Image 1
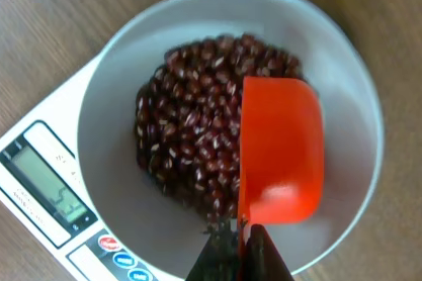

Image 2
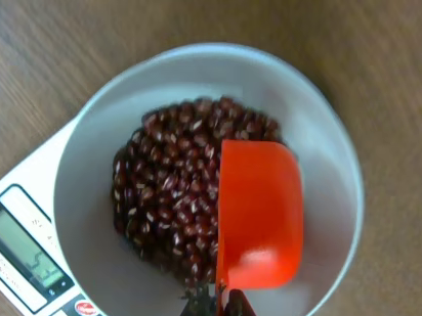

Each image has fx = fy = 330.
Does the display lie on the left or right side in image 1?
Left.
